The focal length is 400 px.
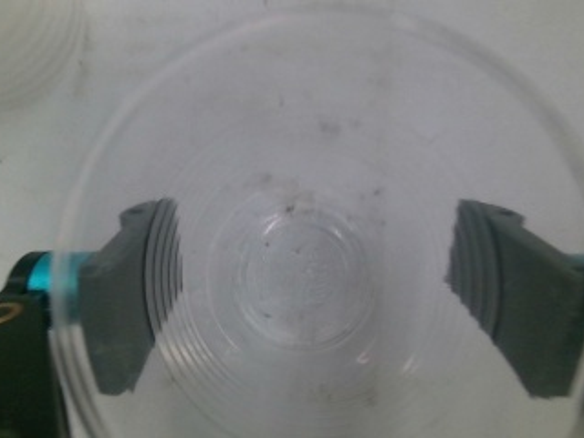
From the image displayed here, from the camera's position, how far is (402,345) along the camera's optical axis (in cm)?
13.8

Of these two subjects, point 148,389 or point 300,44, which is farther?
point 300,44

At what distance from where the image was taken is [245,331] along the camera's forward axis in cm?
13.8

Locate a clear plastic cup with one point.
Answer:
[294,274]

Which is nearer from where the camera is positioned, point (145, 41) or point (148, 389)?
point (148, 389)

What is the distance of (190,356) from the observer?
0.14 m

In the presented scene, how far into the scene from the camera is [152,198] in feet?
0.47

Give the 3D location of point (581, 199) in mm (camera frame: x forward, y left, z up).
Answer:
(148, -106, 7)

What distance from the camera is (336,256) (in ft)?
0.47

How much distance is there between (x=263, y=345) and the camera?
0.14m

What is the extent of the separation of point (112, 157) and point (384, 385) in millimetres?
128

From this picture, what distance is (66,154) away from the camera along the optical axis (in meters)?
0.15

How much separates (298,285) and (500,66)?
0.379 ft

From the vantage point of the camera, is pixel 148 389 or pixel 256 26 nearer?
pixel 148 389

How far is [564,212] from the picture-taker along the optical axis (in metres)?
0.15

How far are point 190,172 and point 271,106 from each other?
0.04 meters

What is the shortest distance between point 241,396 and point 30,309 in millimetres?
87

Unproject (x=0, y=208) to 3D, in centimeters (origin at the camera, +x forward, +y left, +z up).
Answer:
(14.2, 10.8, 0.4)
